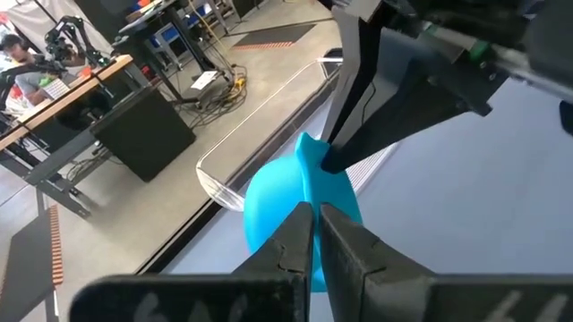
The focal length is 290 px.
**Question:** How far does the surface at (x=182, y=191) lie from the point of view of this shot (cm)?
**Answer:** ~221.7 cm

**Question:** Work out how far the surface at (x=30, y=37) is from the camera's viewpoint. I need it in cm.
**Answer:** ~256.6 cm

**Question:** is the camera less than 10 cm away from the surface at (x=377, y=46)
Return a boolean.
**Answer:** false

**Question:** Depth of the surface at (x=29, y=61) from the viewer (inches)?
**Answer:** ~100.4 in

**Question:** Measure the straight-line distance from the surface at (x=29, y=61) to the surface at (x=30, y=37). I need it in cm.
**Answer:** ~22.1 cm

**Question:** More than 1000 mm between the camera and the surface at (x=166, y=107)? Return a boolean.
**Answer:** true

